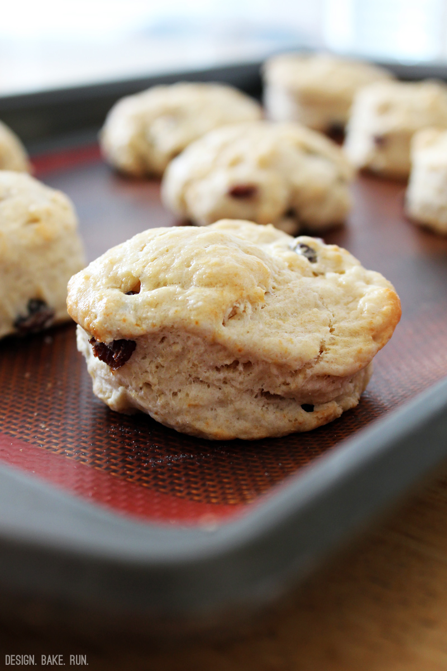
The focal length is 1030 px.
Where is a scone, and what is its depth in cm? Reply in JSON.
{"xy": [231, 327], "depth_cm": 21.5}
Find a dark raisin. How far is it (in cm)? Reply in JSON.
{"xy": [113, 351], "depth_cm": 21.9}
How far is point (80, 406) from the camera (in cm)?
24.5
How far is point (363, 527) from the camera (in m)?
0.16
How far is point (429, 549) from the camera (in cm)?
20.6
